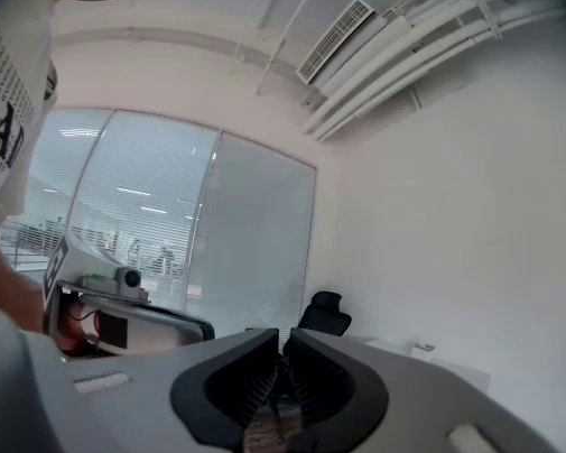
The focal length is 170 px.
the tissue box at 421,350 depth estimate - 2.4 feet
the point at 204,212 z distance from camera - 4.4 feet
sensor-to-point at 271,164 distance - 5.4 feet
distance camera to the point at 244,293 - 4.4 feet
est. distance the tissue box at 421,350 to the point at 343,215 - 4.5 feet
